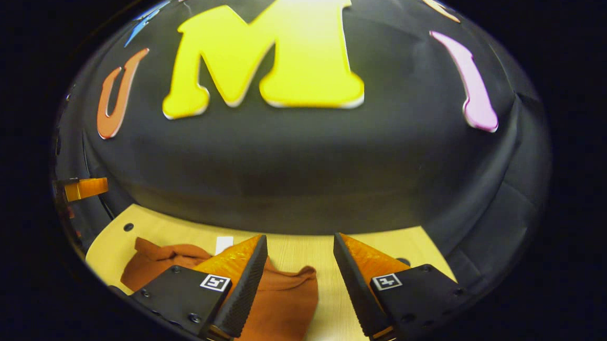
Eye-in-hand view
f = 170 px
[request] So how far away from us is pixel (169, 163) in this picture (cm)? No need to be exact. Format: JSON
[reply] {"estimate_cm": 28}
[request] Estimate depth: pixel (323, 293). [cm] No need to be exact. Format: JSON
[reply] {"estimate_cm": 25}
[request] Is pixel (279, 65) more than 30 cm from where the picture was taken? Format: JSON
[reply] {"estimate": false}
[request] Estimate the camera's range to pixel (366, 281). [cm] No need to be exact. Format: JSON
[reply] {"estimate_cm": 7}
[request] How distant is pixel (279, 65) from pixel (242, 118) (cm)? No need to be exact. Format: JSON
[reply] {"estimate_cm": 11}
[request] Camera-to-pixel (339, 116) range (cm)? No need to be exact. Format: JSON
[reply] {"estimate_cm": 22}
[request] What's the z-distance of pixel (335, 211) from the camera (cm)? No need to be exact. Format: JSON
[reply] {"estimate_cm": 34}
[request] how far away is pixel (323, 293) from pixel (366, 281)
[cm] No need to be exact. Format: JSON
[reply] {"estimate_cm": 28}
